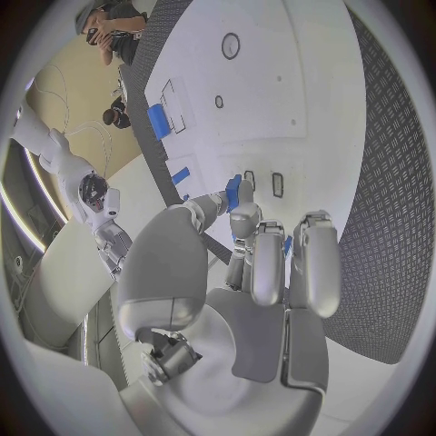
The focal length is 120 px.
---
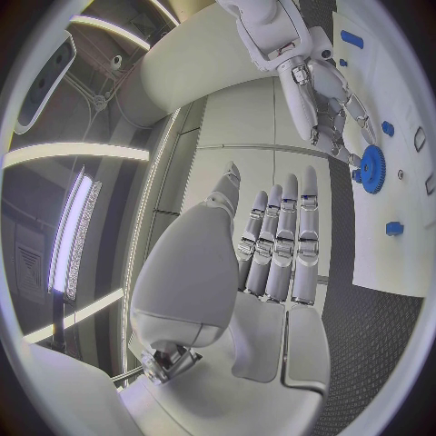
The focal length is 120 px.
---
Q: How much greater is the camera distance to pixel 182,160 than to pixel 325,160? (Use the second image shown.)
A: 91 cm
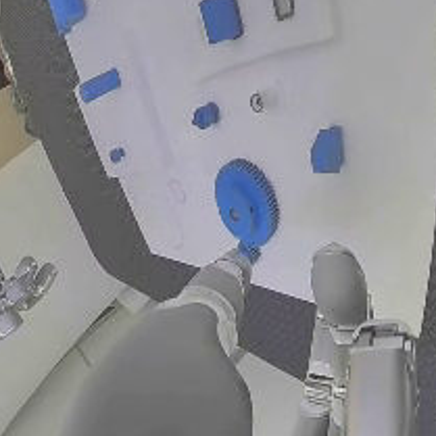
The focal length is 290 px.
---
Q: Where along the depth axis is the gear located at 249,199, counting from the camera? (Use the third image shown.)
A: 23 cm
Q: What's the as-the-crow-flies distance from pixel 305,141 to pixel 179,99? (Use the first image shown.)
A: 17 cm
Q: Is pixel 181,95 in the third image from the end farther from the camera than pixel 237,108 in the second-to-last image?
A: No
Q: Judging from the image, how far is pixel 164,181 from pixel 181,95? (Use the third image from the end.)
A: 38 cm
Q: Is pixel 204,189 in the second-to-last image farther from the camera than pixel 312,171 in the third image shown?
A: Yes
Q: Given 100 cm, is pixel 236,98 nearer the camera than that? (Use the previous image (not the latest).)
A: No
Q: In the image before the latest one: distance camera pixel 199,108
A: 186 cm
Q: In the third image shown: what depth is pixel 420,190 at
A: 14 cm
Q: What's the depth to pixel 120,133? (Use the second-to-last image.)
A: 156 cm
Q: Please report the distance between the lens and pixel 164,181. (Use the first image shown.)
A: 47 cm
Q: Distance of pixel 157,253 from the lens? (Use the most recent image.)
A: 43 cm
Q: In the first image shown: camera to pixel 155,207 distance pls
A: 142 cm
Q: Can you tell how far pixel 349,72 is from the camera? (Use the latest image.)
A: 14 cm
